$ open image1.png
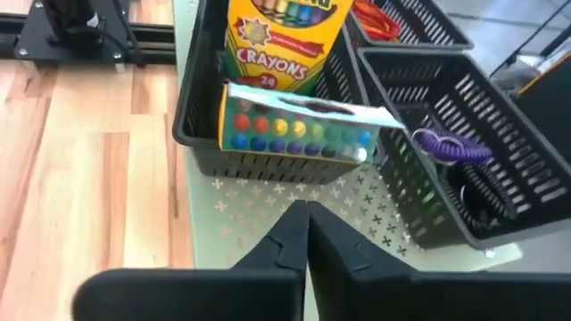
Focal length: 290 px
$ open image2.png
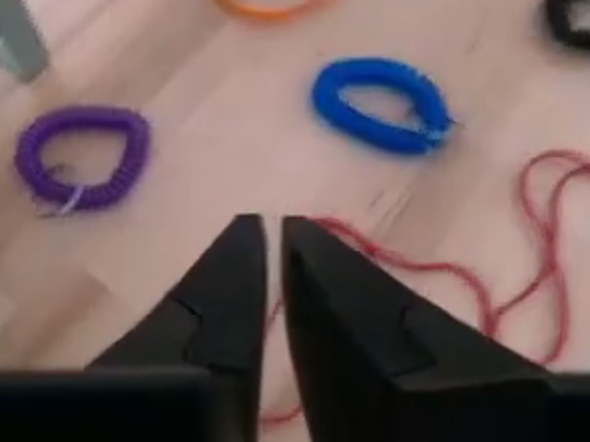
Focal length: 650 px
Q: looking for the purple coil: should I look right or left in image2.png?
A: left
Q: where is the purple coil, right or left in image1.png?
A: right
